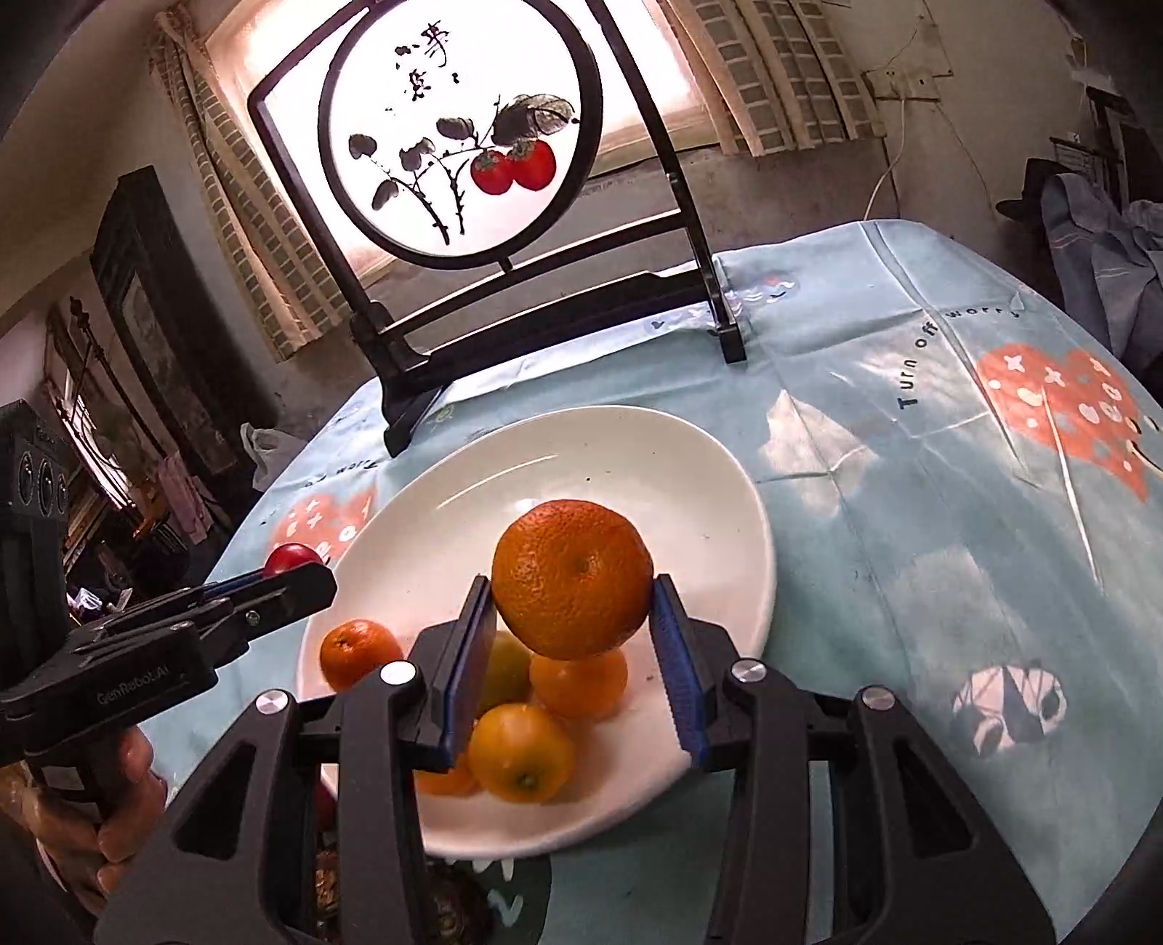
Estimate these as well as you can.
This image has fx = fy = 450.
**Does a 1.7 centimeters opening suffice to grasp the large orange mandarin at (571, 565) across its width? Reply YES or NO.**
NO

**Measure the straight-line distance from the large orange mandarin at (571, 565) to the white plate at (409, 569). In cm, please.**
The distance is about 19.8 centimeters.

